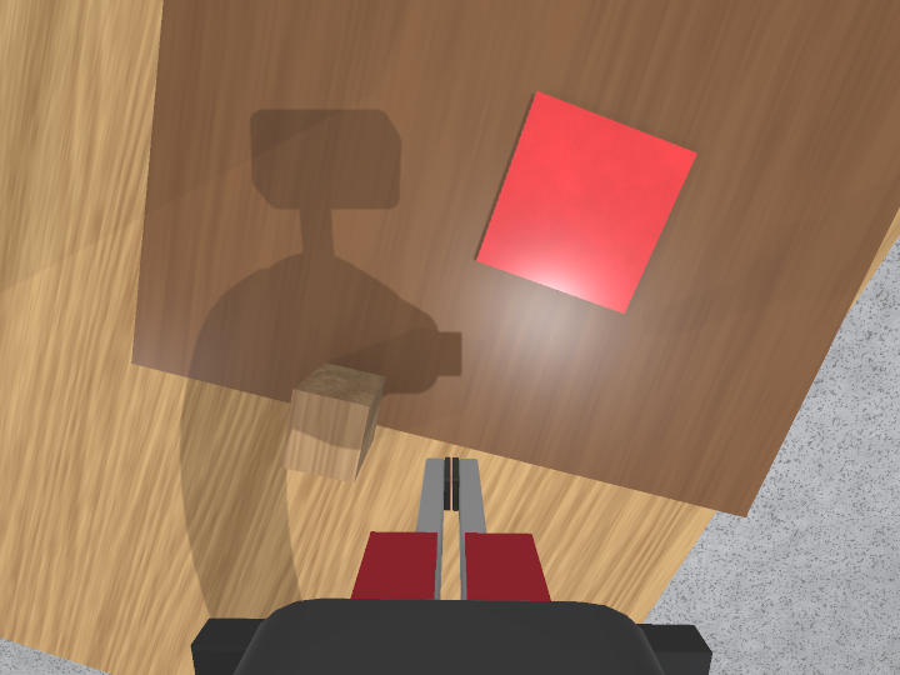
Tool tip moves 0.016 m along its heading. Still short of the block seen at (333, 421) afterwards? Yes
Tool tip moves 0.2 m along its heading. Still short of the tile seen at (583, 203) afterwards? No
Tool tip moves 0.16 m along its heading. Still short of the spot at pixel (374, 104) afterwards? No
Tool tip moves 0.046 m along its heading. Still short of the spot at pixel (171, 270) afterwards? Yes
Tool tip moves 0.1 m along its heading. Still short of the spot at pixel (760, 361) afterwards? No
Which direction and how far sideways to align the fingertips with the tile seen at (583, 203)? 0.066 m to the right
